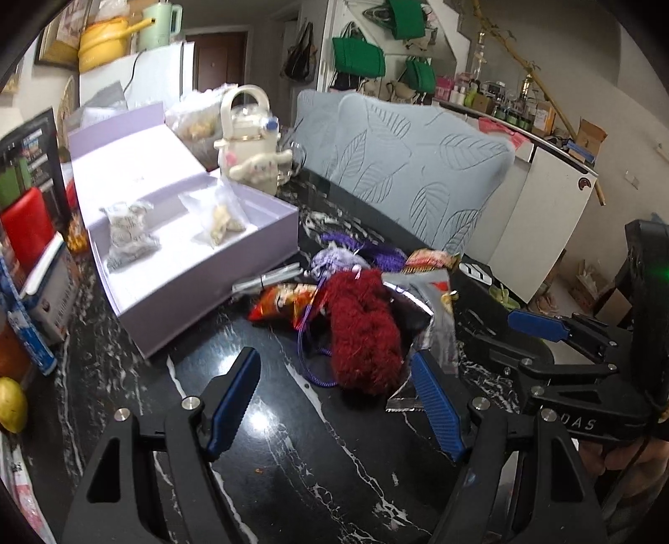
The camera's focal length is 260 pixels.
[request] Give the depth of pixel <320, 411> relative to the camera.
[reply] 17.8 cm
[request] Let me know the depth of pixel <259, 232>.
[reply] 24.8 cm
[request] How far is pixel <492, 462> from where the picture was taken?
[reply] 4.6 cm
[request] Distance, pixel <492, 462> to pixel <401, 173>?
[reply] 55.1 cm
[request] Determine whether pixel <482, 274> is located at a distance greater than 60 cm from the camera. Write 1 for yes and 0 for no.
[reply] 1
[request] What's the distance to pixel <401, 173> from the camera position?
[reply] 50.6 cm
